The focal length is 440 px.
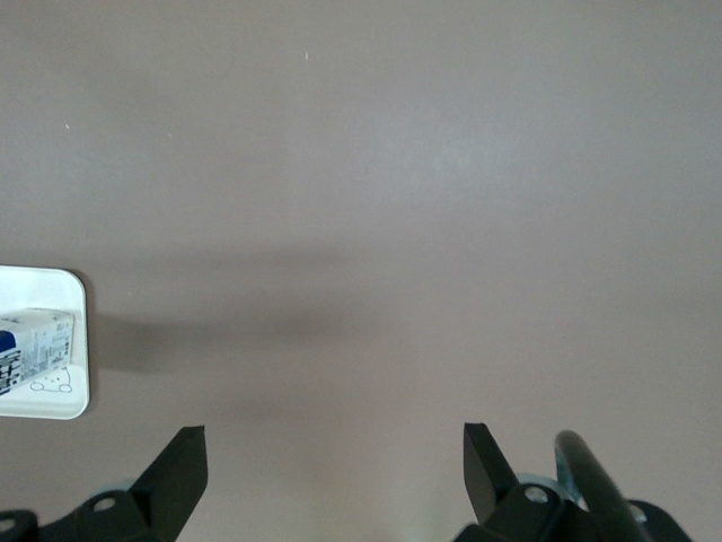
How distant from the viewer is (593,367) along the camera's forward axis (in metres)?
0.617

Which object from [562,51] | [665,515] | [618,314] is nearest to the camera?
[665,515]

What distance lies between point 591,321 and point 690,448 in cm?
25.4

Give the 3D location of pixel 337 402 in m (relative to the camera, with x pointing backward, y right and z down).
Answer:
(-0.630, -0.037, 0.187)

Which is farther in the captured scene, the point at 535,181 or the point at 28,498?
the point at 28,498

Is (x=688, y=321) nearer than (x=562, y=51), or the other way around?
(x=562, y=51)

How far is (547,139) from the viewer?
0.563 m

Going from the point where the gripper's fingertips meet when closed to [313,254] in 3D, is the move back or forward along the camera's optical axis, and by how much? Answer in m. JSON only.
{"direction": "forward", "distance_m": 0.429}

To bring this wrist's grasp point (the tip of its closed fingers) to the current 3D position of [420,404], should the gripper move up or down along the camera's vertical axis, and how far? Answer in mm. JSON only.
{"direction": "down", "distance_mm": 131}

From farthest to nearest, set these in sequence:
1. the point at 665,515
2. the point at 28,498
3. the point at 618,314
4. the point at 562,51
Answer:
the point at 28,498
the point at 618,314
the point at 562,51
the point at 665,515

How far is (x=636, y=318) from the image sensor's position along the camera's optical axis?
0.604m

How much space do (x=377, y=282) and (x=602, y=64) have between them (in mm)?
400

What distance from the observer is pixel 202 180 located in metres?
0.577

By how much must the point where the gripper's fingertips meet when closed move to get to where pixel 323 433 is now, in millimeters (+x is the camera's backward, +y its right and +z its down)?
(-475, -48, 175)

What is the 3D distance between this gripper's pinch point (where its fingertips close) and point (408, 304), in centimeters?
44.6

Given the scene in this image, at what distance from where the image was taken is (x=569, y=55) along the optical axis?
1.788 feet

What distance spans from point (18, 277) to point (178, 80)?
0.350 meters

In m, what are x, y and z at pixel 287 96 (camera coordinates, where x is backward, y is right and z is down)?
(-0.558, -0.098, -0.226)

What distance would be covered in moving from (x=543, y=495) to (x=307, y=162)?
0.520 m

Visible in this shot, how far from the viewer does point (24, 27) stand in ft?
1.793

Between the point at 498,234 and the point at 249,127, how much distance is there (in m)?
0.356

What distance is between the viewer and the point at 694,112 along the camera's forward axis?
555 mm

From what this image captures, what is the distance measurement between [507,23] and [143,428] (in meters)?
0.746

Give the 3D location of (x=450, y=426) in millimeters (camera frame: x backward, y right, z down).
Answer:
(-635, 127, 224)

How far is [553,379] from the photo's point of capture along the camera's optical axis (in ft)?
2.037

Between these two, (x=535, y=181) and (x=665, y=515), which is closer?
(x=665, y=515)

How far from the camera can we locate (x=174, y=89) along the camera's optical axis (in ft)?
1.829
